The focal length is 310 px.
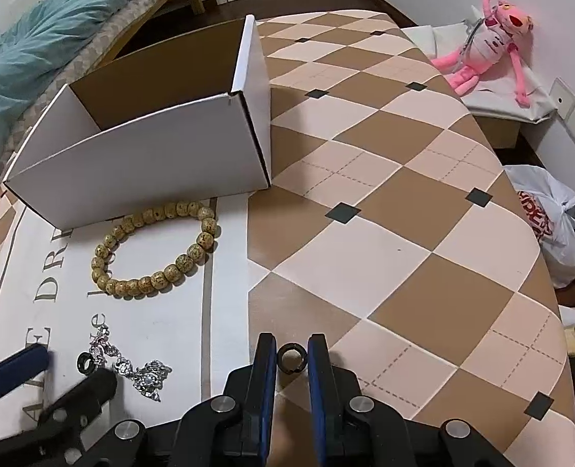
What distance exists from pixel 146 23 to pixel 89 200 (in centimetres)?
253.4

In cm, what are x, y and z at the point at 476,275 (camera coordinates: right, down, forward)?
(9.6, 1.9, 13.8)

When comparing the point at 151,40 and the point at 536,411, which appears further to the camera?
the point at 151,40

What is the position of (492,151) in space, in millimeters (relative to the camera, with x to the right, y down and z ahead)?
(144, -62, 181)

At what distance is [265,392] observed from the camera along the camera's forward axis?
0.260 feet

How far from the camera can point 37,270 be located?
0.633 ft

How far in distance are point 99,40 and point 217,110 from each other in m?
0.853

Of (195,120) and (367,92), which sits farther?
(367,92)

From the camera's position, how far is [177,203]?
18.6cm

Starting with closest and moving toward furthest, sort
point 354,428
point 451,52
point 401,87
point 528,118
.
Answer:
point 354,428
point 401,87
point 528,118
point 451,52

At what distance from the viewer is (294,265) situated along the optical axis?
0.158 meters

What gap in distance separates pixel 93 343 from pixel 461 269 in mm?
210

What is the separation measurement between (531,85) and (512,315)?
0.746 metres

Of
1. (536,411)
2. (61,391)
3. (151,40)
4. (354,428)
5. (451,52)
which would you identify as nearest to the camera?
(354,428)

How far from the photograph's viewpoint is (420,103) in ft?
0.694

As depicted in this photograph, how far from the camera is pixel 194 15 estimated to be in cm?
182.5

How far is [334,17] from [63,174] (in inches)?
14.13

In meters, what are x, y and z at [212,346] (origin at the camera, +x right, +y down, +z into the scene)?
(-0.037, 0.054, 0.142)

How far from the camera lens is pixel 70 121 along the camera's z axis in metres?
0.217

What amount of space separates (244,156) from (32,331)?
0.196m

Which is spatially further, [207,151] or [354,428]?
[207,151]

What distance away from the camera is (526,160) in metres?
0.631

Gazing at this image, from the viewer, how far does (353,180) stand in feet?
0.595
